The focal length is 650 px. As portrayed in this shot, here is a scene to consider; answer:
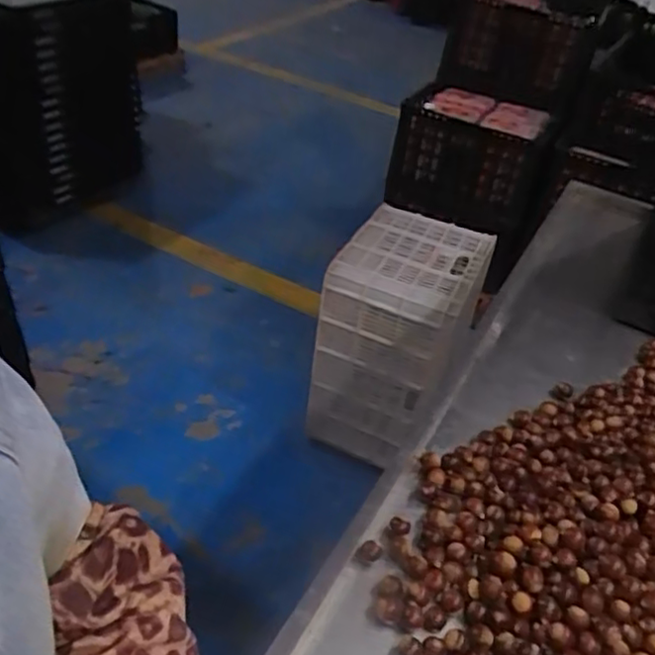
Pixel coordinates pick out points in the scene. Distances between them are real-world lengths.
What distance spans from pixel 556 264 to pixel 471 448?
0.485m

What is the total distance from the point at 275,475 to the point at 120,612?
1.323 metres

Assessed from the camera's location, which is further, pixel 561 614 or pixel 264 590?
pixel 264 590

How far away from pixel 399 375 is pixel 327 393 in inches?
8.39

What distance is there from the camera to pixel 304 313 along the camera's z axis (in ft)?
6.711

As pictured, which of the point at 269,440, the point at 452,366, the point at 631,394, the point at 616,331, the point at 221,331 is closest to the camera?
the point at 631,394

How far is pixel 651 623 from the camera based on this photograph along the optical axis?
590 mm

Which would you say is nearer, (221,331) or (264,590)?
(264,590)

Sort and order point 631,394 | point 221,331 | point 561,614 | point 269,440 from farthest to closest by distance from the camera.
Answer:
point 221,331, point 269,440, point 631,394, point 561,614

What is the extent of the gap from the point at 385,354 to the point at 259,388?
49.0 centimetres

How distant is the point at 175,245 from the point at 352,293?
1.006 metres

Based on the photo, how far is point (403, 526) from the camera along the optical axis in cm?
65.6

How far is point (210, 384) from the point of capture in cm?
182.6

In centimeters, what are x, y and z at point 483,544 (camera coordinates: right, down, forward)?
(15.6, 21.7, 65.4)

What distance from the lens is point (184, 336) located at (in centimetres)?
192.4

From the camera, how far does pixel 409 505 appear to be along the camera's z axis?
69.2 cm

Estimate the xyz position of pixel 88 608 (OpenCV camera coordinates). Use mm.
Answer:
(-126, 148, 344)

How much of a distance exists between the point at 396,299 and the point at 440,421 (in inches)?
24.30

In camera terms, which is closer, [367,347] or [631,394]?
[631,394]

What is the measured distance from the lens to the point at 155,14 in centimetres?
254.8

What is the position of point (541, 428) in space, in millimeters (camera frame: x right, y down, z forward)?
(258, 122, 785)

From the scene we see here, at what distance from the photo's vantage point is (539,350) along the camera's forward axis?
3.033 feet

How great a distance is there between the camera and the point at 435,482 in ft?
2.329
